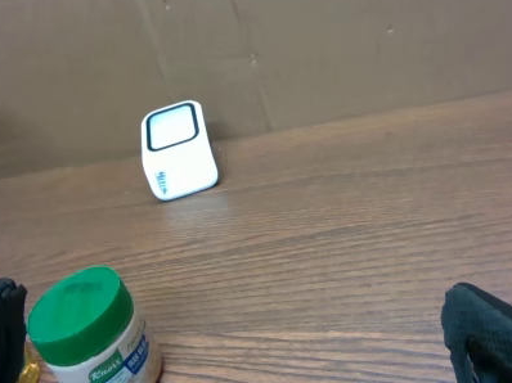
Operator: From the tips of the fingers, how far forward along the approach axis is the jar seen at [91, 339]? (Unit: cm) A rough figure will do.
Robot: Around 11 cm.
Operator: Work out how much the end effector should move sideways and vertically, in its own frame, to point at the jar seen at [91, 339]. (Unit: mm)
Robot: Left by 95 mm, then down by 142 mm.
